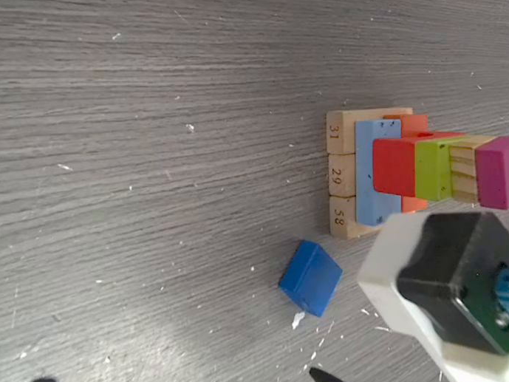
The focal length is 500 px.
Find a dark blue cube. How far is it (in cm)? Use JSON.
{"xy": [311, 275], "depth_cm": 28.3}
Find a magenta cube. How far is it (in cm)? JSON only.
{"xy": [503, 171], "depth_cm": 25.1}
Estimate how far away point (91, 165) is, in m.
0.212
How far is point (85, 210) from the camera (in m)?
0.211
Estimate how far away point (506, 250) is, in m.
0.155
